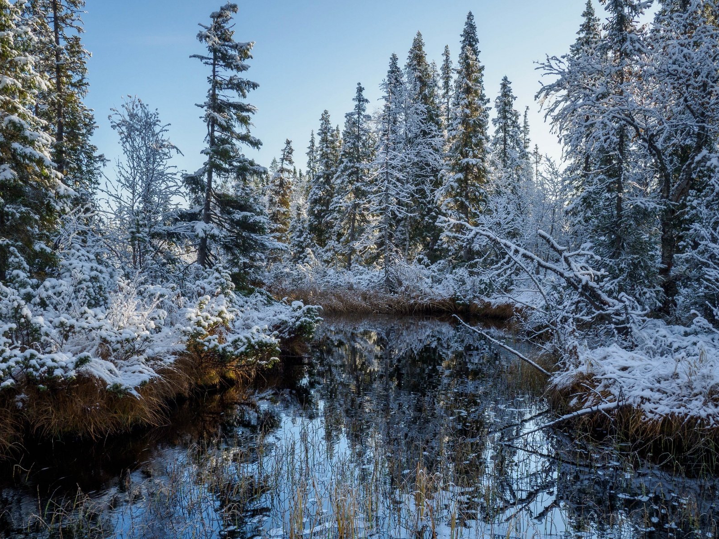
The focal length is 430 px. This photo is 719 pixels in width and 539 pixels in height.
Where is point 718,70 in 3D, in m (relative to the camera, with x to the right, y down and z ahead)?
(7.85, -4.36, 9.46)

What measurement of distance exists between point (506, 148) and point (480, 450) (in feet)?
102

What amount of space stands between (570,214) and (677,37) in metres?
5.37

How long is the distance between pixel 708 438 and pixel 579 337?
4.03 m

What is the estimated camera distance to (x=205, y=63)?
14.7 m

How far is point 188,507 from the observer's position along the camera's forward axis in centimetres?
431

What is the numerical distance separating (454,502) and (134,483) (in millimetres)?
3576

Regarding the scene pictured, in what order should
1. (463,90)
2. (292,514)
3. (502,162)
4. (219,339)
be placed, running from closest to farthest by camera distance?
(292,514), (219,339), (463,90), (502,162)

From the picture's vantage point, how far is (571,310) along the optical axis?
830 centimetres

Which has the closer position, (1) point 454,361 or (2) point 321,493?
(2) point 321,493

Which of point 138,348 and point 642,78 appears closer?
point 138,348

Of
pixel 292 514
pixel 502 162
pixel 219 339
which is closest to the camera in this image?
pixel 292 514

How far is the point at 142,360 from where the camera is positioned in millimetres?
6896

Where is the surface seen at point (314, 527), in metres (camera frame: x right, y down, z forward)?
(-0.41, 2.34, 3.90)

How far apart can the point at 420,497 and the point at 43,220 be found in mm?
9925

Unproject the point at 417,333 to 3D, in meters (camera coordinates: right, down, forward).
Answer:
(2.30, 2.55, 17.18)

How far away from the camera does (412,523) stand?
4015 millimetres

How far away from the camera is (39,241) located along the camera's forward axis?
31.0ft

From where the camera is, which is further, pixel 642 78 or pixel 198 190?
pixel 198 190

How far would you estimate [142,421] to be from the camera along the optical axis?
6.71 m

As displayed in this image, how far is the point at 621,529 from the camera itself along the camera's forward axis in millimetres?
3931

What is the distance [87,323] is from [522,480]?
248 inches

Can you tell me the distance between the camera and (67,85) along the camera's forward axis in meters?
16.4
